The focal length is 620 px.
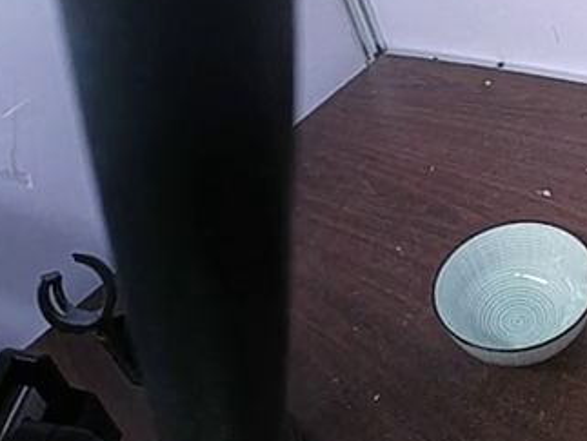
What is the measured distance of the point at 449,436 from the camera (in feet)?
1.266

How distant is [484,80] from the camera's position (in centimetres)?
69.4

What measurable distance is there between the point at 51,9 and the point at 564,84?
0.570 meters

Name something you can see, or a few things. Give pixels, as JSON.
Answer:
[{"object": "empty C-shaped clip", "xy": [75, 298]}]

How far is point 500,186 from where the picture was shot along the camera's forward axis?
1.809 feet

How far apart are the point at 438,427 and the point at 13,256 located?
1.662 ft

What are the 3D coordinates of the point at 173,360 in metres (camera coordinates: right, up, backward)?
(-0.009, -0.011, -0.047)

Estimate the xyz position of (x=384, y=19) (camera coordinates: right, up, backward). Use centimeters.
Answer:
(13.3, 28.4, -84.1)

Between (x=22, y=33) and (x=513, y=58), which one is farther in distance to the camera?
(x=513, y=58)

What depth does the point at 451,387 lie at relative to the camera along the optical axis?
415 millimetres

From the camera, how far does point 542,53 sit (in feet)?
2.197

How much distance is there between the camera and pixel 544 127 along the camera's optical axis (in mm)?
586

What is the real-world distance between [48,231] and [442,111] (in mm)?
474

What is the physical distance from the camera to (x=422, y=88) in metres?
0.732

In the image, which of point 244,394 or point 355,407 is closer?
point 244,394

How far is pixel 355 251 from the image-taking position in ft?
1.846

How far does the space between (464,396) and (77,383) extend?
36.5 centimetres
